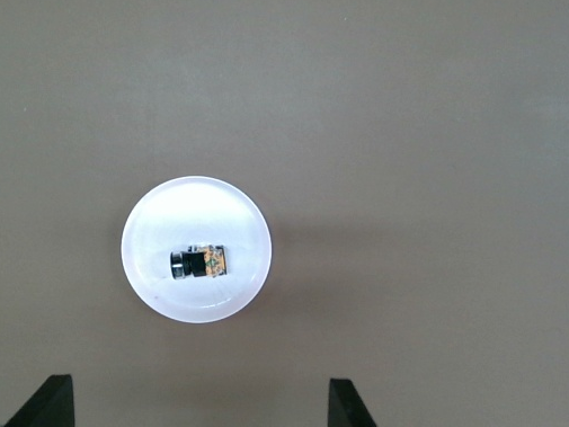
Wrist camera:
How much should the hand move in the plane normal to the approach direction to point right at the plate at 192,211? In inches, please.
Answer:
left: 1.5 inches / up: 1.5 inches
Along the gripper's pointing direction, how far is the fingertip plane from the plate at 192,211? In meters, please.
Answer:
roughly 0.391 meters
